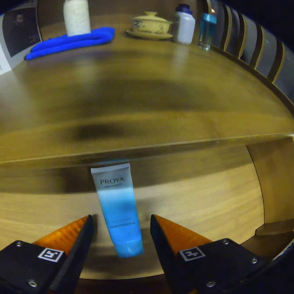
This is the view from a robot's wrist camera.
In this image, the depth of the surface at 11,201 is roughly 119mm.
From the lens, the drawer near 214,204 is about 164mm away.
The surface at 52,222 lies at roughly 122mm from the camera.
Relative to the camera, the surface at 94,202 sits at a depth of 145mm.
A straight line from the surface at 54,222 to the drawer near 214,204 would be 204mm long.
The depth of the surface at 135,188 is 160mm.
